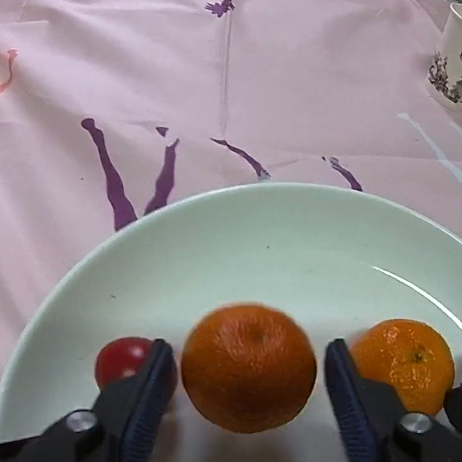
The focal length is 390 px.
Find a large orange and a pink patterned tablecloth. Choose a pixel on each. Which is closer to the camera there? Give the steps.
Large orange: at (248, 367), depth ≈ 10.4 cm
Pink patterned tablecloth: at (183, 67), depth ≈ 28.3 cm
Comparison: 10.4 < 28.3
Answer: large orange
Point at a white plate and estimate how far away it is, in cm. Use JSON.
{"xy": [298, 226], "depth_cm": 18.5}
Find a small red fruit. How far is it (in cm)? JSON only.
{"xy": [120, 361], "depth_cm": 13.3}
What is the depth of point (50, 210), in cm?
20.1
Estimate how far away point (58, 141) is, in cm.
22.7
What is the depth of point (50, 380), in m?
0.13
